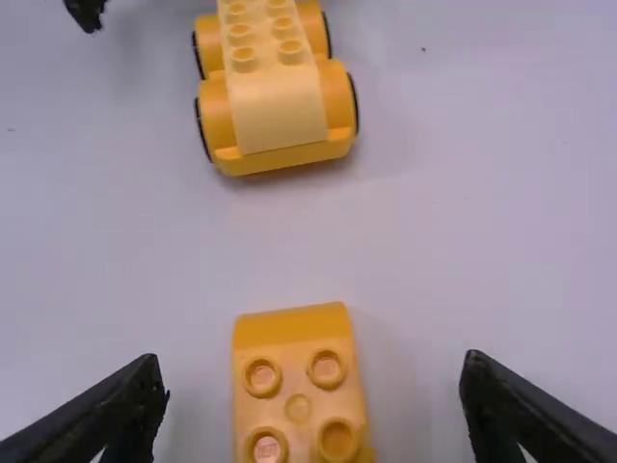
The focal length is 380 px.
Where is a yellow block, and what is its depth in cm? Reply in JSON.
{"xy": [299, 394], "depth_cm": 9.0}
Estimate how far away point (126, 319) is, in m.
0.125
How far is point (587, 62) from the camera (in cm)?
18.3
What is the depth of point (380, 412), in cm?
10.6
